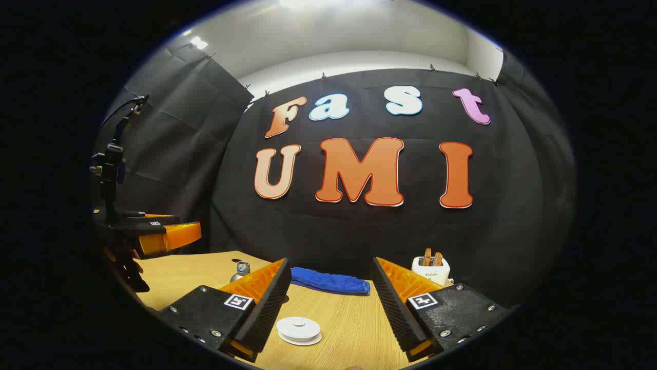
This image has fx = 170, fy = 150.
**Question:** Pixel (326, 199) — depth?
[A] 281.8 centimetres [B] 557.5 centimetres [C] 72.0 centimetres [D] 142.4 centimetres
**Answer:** C

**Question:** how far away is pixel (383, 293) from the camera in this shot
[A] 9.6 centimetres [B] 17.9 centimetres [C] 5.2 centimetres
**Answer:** A

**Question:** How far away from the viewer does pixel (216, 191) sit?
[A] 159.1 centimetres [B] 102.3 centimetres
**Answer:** B

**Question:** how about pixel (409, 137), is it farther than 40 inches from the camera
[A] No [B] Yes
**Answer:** A

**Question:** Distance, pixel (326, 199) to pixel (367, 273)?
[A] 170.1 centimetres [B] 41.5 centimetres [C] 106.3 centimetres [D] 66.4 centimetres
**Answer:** B

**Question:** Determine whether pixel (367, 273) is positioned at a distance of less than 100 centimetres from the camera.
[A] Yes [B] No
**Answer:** A

